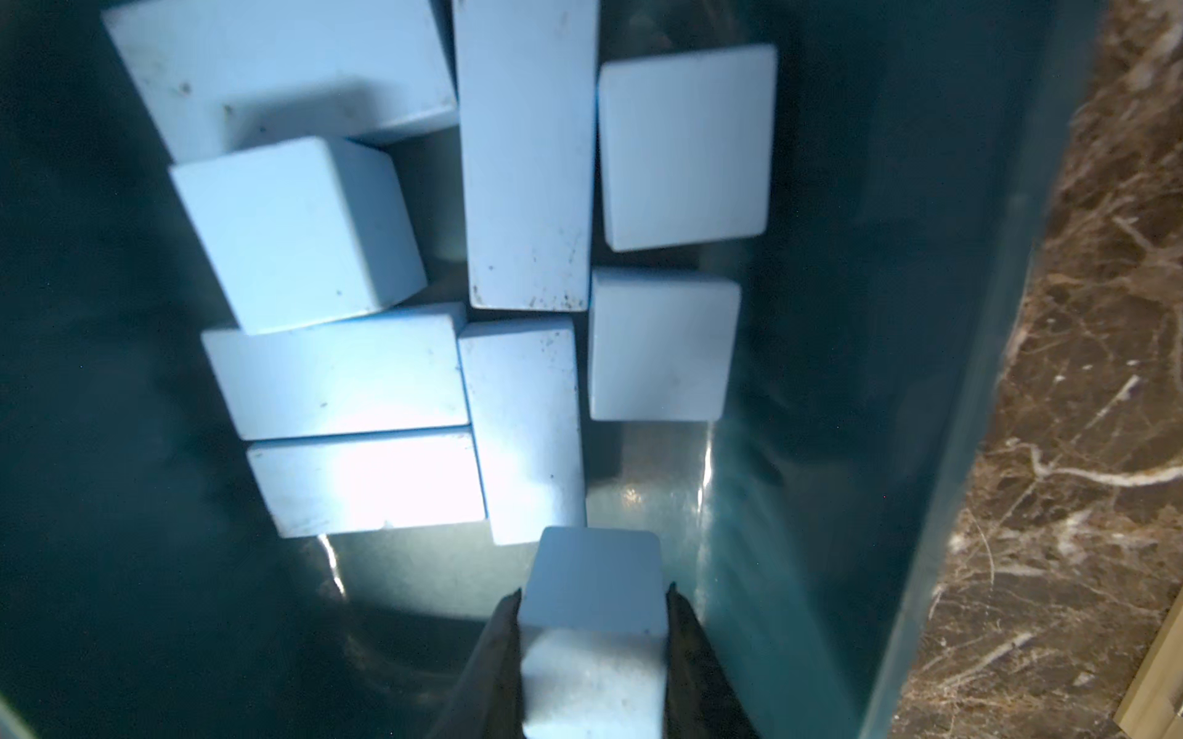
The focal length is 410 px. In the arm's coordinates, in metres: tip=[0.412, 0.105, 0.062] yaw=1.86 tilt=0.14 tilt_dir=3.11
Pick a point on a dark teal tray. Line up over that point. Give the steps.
Dark teal tray: at (895, 321)
Spot straight below the gripper: (588, 616)
Gap right in the picture ≈ 0.048 m
Gap up in the picture ≈ 0.065 m
Picture right, in the arm's axes = (cos(yaw), sin(yaw)) = (cos(1.86), sin(1.86)) = (-0.285, 0.958)
Picture up, in the arm's axes = (-sin(yaw), cos(yaw)) = (-0.958, -0.285)
Move = gap right × picture right + gap up × picture up = 0.048 × (-0.285, 0.958) + 0.065 × (-0.958, -0.285) = (-0.076, 0.027) m
New position = tip + move = (0.412, 0.105) + (-0.076, 0.027) = (0.336, 0.132) m
Distance to move = √((-0.076)² + 0.027²) = 0.081 m
Lined up already (within 0.02 m)? 0.081 ≥ 0.02, so no
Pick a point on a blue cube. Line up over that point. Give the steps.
Blue cube: at (593, 576)
Spot straight below the gripper: (588, 616)
Gap right in the picture ≈ 0.001 m
Gap up in the picture ≈ 0.011 m
Picture right, in the arm's axes = (cos(yaw), sin(yaw)) = (cos(1.86), sin(1.86)) = (-0.285, 0.958)
Picture up, in the arm's axes = (-sin(yaw), cos(yaw)) = (-0.958, -0.285)
Move = gap right × picture right + gap up × picture up = 0.001 × (-0.285, 0.958) + 0.011 × (-0.958, -0.285) = (-0.011, -0.002) m
New position = tip + move = (0.412, 0.105) + (-0.011, -0.002) = (0.401, 0.103) m
Distance to move = √((-0.011)² + (-0.002)²) = 0.011 m
Lined up already (within 0.02 m)? 0.011 < 0.02, so yes
